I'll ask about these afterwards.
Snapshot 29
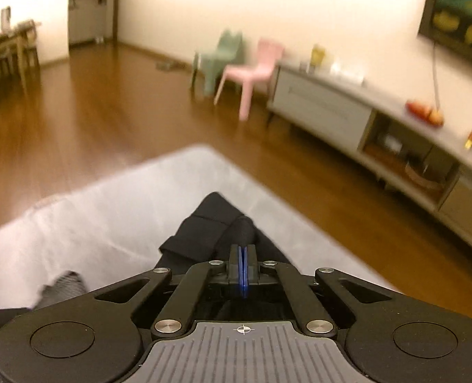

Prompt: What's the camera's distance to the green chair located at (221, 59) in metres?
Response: 1.835

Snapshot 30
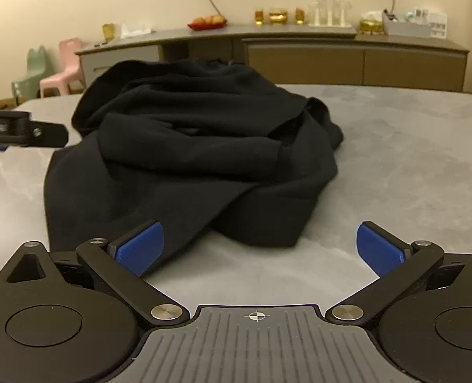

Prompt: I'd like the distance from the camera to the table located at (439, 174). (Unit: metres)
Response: 0.305

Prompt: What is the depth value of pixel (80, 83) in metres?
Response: 1.977

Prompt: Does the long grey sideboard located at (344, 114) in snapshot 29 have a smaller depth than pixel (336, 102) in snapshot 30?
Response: Nope.

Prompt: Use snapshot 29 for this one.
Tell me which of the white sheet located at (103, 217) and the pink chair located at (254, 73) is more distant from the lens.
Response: pink chair

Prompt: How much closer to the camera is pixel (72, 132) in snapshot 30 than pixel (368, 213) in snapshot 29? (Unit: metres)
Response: 0.605

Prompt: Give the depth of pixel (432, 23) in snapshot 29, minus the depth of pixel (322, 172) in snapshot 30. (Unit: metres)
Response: 0.488

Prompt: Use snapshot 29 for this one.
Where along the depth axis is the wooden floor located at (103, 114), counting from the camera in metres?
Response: 1.671

